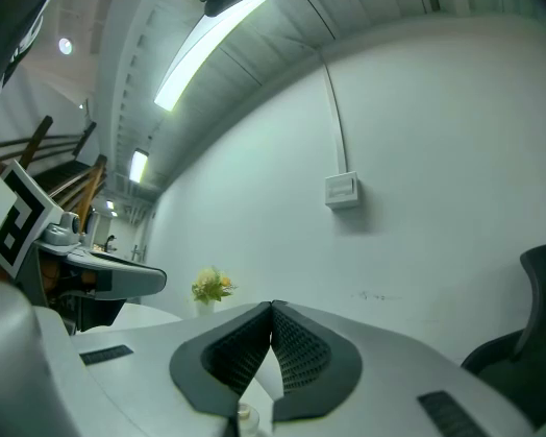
[INFO] distance camera to the spot at pixel (196, 107): 1451 millimetres.
[INFO] depth reading for the spot at pixel (341, 300): 338 millimetres.
[INFO] the spot at pixel (213, 257)/the spot at pixel (371, 297) closer to camera: The spot at pixel (371, 297).
